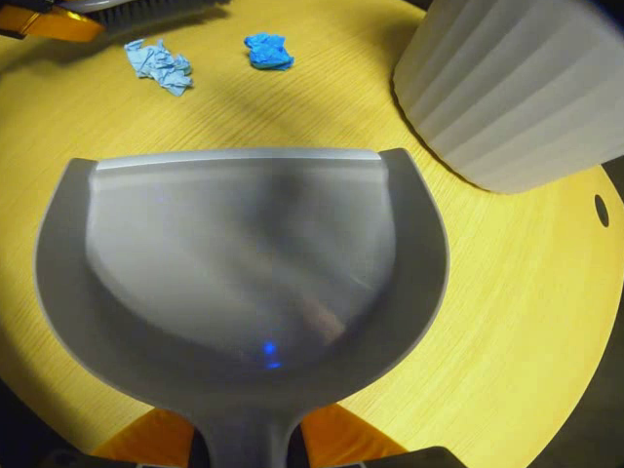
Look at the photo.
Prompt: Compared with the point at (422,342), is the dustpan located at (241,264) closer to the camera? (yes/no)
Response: Yes

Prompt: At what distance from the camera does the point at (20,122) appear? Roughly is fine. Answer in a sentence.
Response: The depth is 16 cm.

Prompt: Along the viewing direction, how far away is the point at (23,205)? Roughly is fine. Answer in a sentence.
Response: That's 15 cm.

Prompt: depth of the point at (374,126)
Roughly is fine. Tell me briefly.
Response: 23 cm.

